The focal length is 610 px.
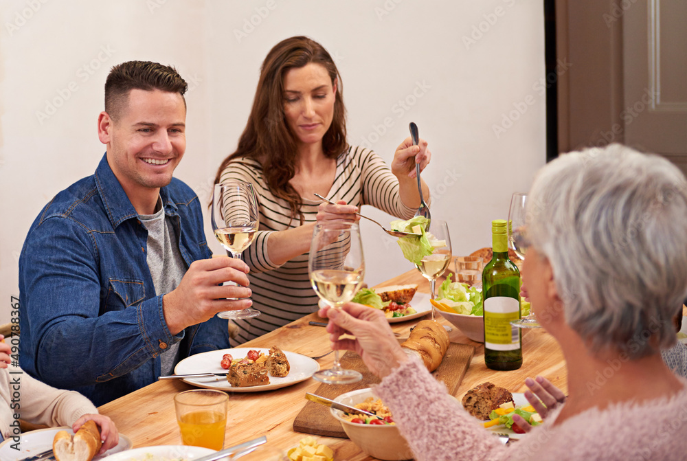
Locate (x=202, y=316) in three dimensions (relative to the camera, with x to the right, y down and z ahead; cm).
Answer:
(-30, 18, 129)

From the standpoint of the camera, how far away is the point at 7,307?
9.00 ft

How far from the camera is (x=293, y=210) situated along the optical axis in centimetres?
228

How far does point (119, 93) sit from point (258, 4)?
102 inches

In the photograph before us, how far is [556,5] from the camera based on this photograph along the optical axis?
3.29 metres

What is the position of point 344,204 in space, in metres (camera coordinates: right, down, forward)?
(0.00, -0.07, 1.64)

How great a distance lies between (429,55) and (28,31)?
7.03ft

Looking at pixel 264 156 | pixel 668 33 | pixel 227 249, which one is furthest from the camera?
pixel 668 33

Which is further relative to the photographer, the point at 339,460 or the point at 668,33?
the point at 668,33

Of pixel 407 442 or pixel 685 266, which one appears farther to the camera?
pixel 407 442

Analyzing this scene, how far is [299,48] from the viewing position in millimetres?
2252

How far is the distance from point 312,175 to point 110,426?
4.95 ft

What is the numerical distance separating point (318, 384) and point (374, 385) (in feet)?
1.58

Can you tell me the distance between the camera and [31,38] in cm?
278

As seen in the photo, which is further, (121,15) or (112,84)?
(121,15)

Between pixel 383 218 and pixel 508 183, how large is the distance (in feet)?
2.61

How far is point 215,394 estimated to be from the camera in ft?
3.45

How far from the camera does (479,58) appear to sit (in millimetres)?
3557

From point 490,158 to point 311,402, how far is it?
270 centimetres

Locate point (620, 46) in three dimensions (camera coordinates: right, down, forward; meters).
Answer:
(1.44, -0.96, 3.19)

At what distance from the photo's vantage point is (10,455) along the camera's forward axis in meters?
1.04

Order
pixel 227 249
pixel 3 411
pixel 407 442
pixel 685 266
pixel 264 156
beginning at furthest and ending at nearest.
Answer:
pixel 264 156 → pixel 227 249 → pixel 3 411 → pixel 407 442 → pixel 685 266

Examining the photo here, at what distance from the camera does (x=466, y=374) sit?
139cm
